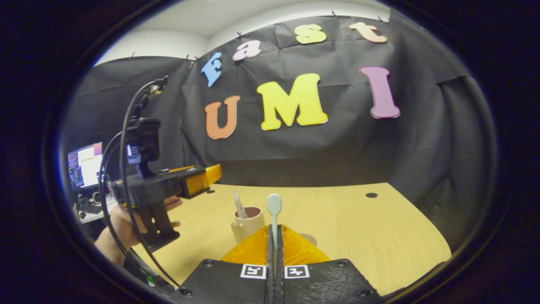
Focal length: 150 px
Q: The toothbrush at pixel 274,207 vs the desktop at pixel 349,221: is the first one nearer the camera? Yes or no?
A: yes
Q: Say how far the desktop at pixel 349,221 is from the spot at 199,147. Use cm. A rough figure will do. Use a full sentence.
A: The real-world distance between the desktop at pixel 349,221 and the spot at 199,147 is approximately 106 cm.
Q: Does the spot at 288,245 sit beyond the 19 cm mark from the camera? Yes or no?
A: no
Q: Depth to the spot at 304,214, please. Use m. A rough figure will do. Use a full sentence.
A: The camera sees the spot at 304,214 at a depth of 0.44 m.
